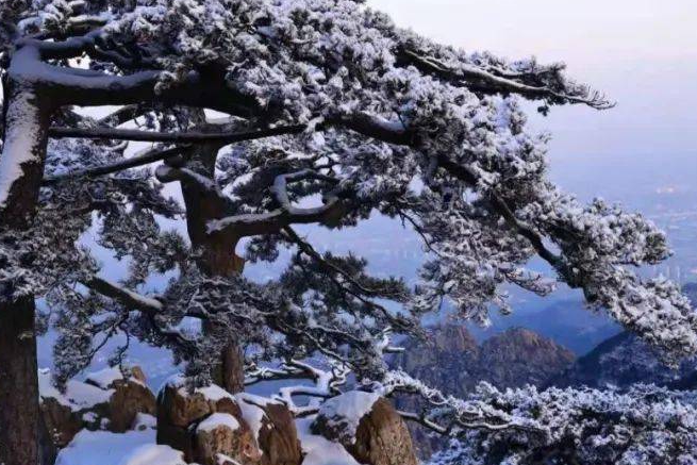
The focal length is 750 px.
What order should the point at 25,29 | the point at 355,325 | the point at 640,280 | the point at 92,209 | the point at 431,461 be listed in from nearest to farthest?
the point at 25,29
the point at 640,280
the point at 92,209
the point at 355,325
the point at 431,461

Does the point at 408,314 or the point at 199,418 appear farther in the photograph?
the point at 408,314

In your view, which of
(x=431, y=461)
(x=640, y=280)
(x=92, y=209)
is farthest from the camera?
(x=431, y=461)

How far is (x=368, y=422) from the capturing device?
474 inches

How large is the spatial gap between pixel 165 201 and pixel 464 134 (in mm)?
7076

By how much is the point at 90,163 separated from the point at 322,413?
5578mm

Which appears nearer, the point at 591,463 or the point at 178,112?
the point at 178,112

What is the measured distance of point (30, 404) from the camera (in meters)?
9.45

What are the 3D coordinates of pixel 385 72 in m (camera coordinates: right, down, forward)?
(0.43, -1.82, 8.55)

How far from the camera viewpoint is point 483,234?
11833mm

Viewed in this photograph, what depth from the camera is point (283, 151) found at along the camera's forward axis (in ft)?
45.7

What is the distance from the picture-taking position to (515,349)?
5887 cm

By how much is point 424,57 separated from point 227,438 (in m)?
6.05

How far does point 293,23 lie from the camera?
329 inches

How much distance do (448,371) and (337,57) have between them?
2049 inches

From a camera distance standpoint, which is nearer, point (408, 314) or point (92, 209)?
point (92, 209)

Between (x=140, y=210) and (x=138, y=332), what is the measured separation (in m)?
2.85

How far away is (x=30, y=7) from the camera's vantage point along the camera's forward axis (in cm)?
899

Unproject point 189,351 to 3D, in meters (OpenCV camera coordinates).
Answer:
(-2.29, 1.72, 10.85)

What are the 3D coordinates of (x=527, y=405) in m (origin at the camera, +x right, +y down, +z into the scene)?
(3.69, 3.58, 15.61)

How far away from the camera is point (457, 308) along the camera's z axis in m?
14.0

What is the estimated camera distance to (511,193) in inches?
351

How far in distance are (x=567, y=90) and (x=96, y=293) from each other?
303 inches
